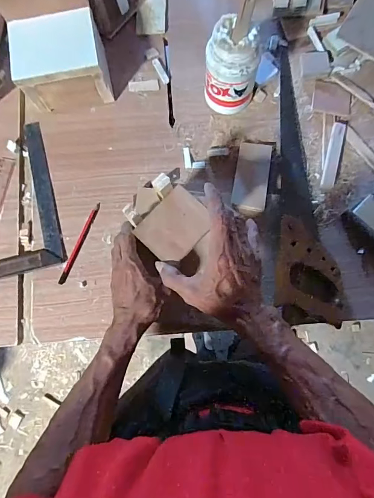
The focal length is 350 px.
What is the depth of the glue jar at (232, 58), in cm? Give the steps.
Opposite edges: (234, 13), (231, 114)
True span across the view ≈ 15.2 cm
Span in pixels = √((234 - 231)² + (114 - 13)²) = 101 px
Distance = focal length × true span / span in pixels = 350 × 15.2 / 101 = 52.7 cm
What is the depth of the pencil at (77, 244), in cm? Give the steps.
Opposite edges: (98, 202), (60, 284)
True span across the view ≈ 14.4 cm
Span in pixels = √((98 - 60)² + (284 - 202)²) = 90 px
Distance = focal length × true span / span in pixels = 350 × 14.4 / 90 = 56.0 cm
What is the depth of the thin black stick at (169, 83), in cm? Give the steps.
Opposite edges: (166, 37), (172, 128)
True span across the view ≈ 15.8 cm
Span in pixels = √((172 - 166)² + (128 - 37)²) = 91 px
Distance = focal length × true span / span in pixels = 350 × 15.8 / 91 = 60.8 cm
